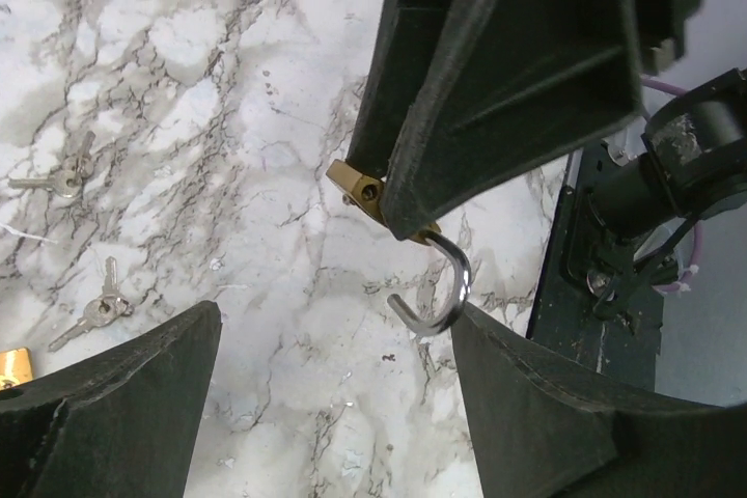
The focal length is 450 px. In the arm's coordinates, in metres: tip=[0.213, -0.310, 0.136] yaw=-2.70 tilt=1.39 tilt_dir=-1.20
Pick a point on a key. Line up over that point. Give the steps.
Key: at (62, 182)
Spot straight below the gripper: (261, 387)
Error right in the image ≈ -0.124 m
Error up in the image ≈ 0.102 m
Image right, in the arm's axes = (cos(yaw), sin(yaw)) = (cos(-2.70), sin(-2.70)) = (-0.904, -0.427)
Image up, in the arm's axes = (-sin(yaw), cos(yaw)) = (0.427, -0.904)
Move = error right · image right + error up · image up = -0.124 · (-0.904, -0.427) + 0.102 · (0.427, -0.904) = (0.156, -0.039) m
Target = tip + move = (0.213, -0.310) + (0.156, -0.039) = (0.369, -0.349) m
Distance to move = √(0.156² + (-0.039)²) = 0.161 m
Lined up before the move (within 0.02 m)? 0.161 ≥ 0.02, so no
